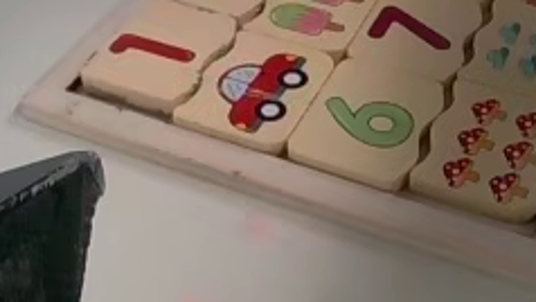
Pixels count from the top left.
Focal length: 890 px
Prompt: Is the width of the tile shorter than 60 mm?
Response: Yes.

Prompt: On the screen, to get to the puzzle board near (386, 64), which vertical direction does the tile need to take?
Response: Up.

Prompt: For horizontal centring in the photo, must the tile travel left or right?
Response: Left.

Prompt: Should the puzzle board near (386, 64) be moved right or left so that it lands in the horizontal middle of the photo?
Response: Left.

